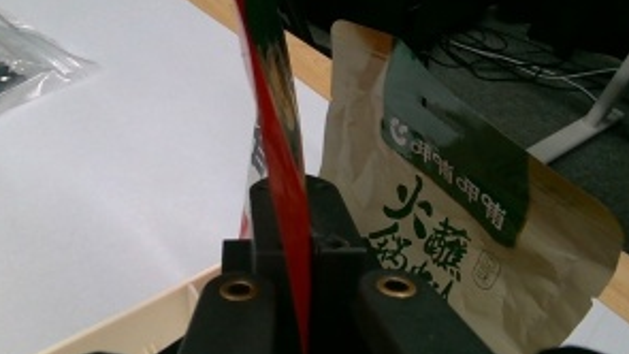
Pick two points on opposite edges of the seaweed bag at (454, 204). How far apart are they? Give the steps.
Physical size: about 12.4 cm
Edges: (330, 104), (586, 311)
Size in pixels = sqrt((586 - 330)^2 + (311 - 104)^2) = 329 px
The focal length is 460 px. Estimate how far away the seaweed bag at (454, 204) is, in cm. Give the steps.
Depth = focal length * physical size / size in pixels = 460 * 12.4 / 329 = 17.3 cm
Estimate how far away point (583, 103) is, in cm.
159.9
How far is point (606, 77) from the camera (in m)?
1.69
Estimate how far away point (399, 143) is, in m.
0.19
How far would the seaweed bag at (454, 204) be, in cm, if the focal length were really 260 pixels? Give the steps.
Depth = focal length * physical size / size in pixels = 260 * 12.4 / 329 = 9.8 cm
